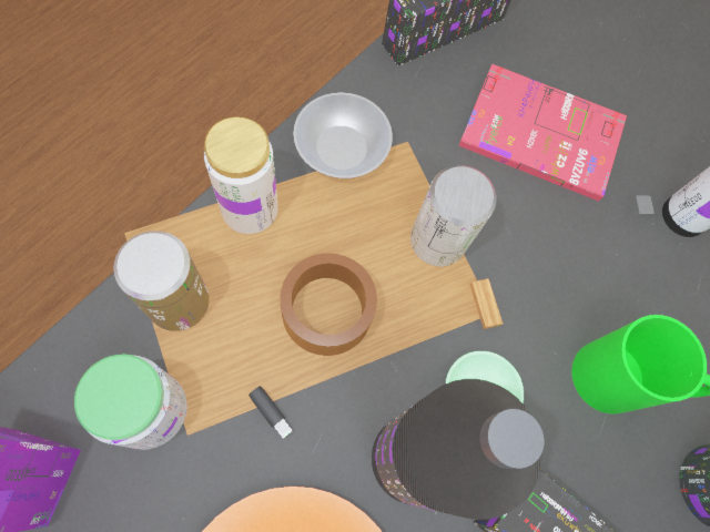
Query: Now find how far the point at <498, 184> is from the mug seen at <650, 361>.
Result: 26.1 centimeters
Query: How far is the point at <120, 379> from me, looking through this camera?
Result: 50.0 centimeters
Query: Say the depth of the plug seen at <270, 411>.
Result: 59.2 centimeters
